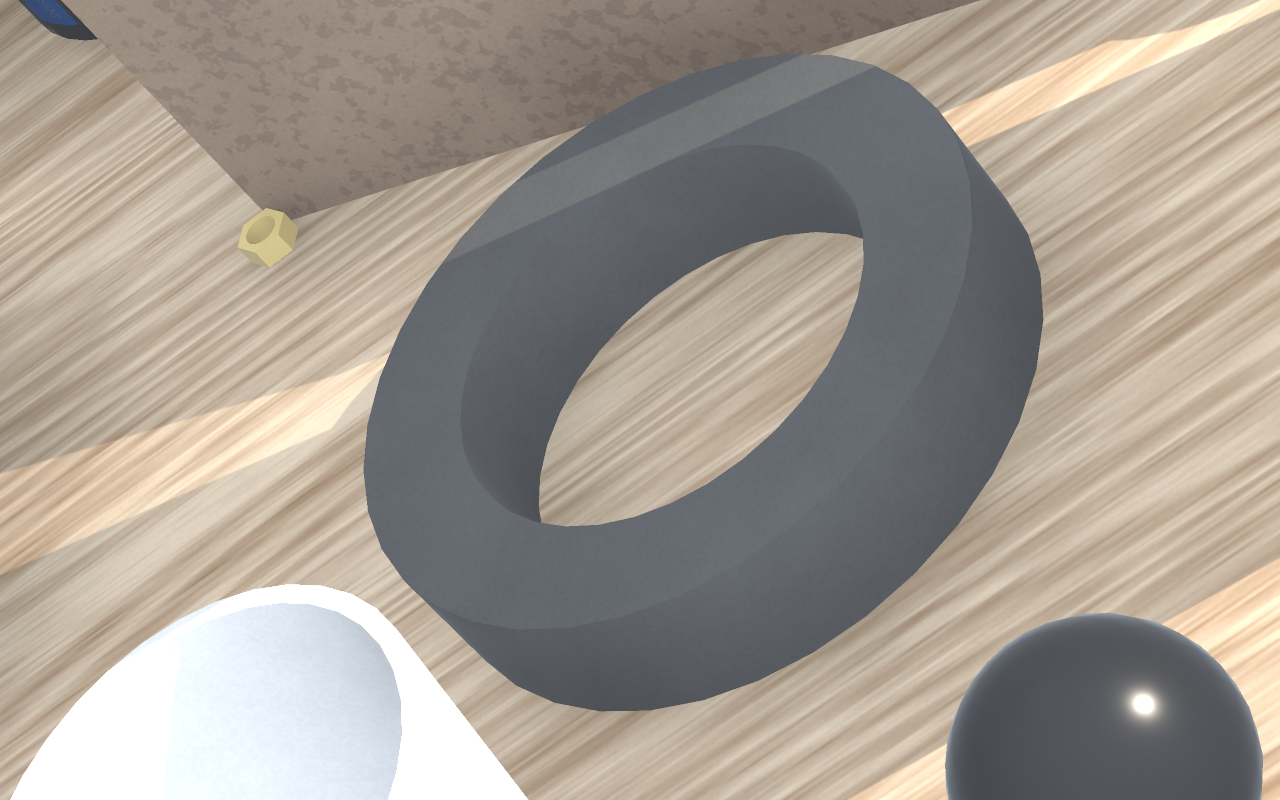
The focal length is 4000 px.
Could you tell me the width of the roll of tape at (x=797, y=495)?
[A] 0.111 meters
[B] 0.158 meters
A

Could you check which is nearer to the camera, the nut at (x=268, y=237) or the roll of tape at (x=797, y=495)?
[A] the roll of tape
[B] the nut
A

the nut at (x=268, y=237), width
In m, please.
0.011 meters.

